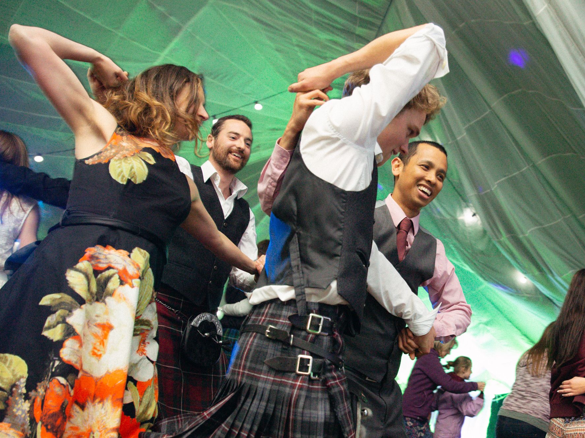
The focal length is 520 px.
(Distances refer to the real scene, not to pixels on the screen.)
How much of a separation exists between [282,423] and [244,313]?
1.69m

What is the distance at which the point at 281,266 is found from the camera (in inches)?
48.5

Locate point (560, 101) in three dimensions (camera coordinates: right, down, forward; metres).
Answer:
(1.54, -0.68, 2.99)

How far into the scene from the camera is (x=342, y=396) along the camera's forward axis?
1153 mm

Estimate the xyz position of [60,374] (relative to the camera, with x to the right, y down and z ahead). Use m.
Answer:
(-0.48, 0.32, 1.08)

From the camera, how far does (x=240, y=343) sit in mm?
1228

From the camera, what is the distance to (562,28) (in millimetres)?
2306

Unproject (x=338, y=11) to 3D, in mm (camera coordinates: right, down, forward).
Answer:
(404, -1837, 4609)

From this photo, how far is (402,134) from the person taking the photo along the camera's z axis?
1.49 meters

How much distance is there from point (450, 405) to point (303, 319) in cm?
386

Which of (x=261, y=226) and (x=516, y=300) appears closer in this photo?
(x=516, y=300)

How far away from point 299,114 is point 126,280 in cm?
58

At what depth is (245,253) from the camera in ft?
8.31

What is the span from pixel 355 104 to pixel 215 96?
491cm

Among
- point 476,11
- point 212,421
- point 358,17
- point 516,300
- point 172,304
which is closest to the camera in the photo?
point 212,421

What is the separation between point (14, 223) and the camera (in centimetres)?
247

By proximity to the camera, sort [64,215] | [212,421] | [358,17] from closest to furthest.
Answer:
[212,421] → [64,215] → [358,17]

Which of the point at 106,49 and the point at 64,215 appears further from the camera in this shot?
the point at 106,49

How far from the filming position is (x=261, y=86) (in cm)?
579

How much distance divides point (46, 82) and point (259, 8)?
150 inches

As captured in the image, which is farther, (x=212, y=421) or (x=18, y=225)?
(x=18, y=225)

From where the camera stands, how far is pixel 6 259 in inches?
91.5

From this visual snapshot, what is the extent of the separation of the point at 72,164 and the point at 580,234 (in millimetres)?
5334
